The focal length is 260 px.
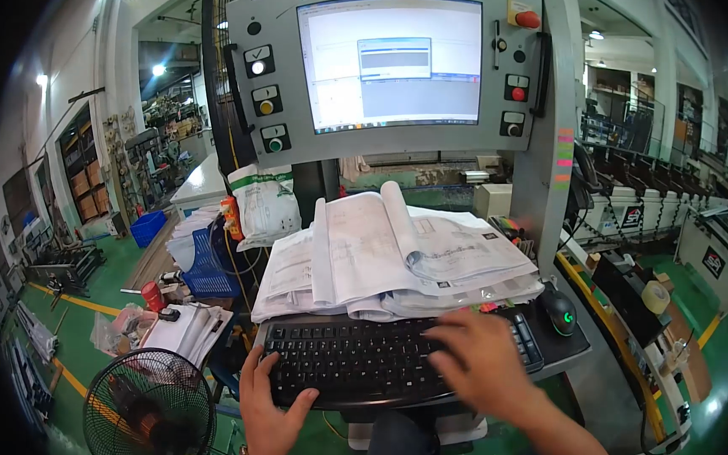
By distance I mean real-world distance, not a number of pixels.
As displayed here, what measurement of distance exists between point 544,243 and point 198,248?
1.106 meters

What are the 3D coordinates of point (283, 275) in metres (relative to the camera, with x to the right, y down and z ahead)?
(-0.160, 0.094, 0.497)

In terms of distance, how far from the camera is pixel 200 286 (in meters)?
0.955

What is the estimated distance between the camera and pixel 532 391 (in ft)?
0.674

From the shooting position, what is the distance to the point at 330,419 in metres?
1.112

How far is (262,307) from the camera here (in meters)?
0.454

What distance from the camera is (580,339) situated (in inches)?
11.82

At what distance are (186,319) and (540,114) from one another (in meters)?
1.224

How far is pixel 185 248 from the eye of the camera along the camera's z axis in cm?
80.1

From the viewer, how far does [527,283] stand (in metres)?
0.397

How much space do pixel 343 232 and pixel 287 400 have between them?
31.8 centimetres

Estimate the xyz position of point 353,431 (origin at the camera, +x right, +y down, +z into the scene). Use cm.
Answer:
(-7.2, 95.2, 94.6)

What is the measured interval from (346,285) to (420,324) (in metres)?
0.132

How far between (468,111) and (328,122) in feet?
0.943

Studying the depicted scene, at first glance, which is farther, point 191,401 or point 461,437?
point 461,437

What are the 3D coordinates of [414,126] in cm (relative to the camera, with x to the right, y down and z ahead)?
(10.0, -20.8, 49.7)

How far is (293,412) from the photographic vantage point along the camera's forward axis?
0.268 m

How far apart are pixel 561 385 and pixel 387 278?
143.6 cm

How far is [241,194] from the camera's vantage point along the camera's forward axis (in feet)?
2.346
